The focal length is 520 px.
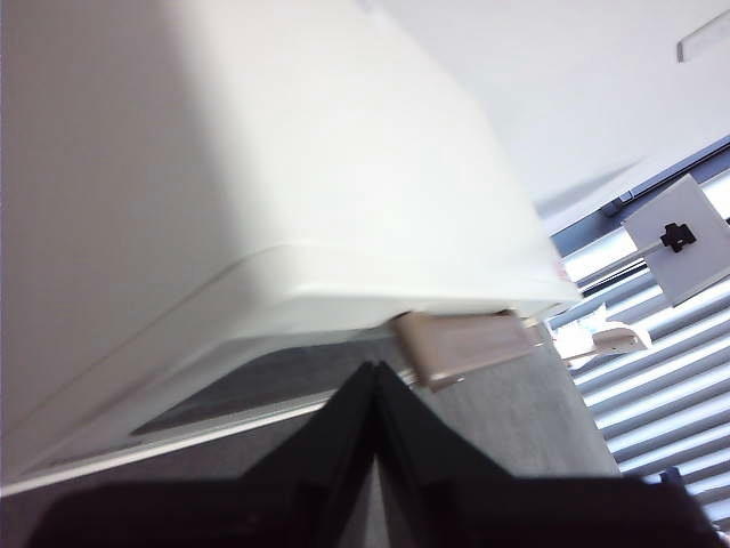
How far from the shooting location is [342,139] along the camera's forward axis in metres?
0.17

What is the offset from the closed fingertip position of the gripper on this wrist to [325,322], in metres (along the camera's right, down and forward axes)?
(-0.015, -0.016, 0.021)

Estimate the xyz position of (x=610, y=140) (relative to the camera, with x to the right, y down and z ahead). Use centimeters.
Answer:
(52.9, -30.0, 116.5)

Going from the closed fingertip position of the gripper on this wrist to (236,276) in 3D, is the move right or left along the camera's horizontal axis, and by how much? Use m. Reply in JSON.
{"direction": "left", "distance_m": 0.031}

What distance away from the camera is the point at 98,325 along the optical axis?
0.14 meters

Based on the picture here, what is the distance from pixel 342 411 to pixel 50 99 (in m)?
0.14

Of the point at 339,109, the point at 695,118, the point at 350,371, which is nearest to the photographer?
the point at 339,109

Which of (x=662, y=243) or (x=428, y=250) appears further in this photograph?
(x=662, y=243)

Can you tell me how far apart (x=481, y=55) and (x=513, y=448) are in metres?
0.53

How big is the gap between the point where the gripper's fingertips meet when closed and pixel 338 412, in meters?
0.02

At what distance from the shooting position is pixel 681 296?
1.35 metres

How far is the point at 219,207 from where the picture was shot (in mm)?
118

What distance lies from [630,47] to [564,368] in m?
0.60

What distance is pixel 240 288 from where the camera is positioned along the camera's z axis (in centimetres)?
11.3

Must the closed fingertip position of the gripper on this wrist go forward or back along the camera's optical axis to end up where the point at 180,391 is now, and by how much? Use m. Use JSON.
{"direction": "forward", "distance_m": 0.028}

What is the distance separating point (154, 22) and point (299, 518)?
0.426ft

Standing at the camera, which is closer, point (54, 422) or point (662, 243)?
point (54, 422)

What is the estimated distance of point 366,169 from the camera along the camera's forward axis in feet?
0.57

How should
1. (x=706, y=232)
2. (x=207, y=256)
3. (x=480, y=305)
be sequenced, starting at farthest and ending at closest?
(x=706, y=232)
(x=480, y=305)
(x=207, y=256)

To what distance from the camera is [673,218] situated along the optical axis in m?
1.42

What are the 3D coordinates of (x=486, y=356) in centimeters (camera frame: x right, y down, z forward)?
(4.8, 3.5, 22.0)

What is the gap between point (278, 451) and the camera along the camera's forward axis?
88 millimetres

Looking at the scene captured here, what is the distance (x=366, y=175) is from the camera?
0.17 meters

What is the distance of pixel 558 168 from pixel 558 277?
92.4 cm

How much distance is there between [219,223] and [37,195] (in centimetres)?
8.1

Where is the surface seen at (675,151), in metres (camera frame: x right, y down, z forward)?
(0.809, -0.332, 1.398)

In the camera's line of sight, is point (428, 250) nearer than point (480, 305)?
Yes
